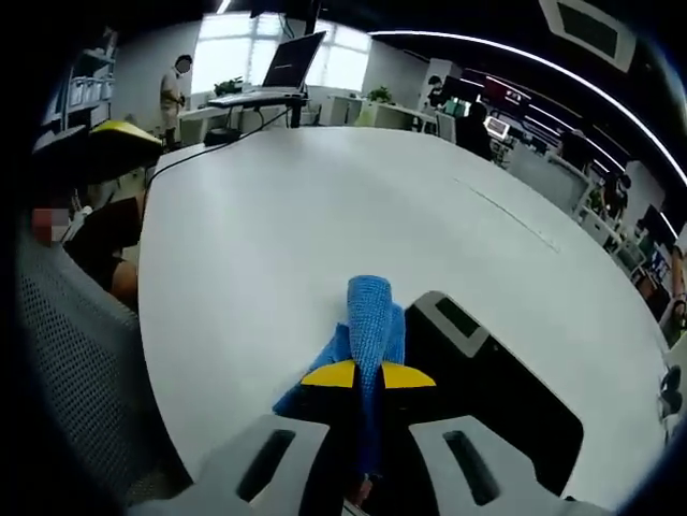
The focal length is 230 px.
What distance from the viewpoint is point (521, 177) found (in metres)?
0.858

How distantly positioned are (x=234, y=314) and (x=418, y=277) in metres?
0.156

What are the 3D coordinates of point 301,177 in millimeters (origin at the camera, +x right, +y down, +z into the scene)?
(-83, -123, 316)

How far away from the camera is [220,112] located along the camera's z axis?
4.489 ft

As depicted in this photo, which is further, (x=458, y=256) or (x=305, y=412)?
(x=458, y=256)

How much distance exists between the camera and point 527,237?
1.085 ft

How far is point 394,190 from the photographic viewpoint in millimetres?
336

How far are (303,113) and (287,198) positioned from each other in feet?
16.148

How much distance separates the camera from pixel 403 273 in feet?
0.658

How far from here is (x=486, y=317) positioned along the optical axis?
17.6 cm

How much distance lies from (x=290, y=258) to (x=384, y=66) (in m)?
6.496

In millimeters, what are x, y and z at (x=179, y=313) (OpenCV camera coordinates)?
(-132, 40, 128)

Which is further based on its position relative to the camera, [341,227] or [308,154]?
[308,154]

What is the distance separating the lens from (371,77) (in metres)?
4.313

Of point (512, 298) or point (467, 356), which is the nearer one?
point (467, 356)

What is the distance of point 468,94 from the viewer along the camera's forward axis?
8.907 ft

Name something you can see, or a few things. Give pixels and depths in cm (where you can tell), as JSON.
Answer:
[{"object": "white tabletop", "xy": [321, 216], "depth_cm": 24.7}, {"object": "dark mirror", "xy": [505, 382]}, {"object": "laptop", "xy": [294, 59]}, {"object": "grey mesh chair", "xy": [75, 376]}, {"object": "blue cleaning cloth", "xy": [368, 323], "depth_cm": 11.3}]

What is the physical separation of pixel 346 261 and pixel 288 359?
0.101 metres
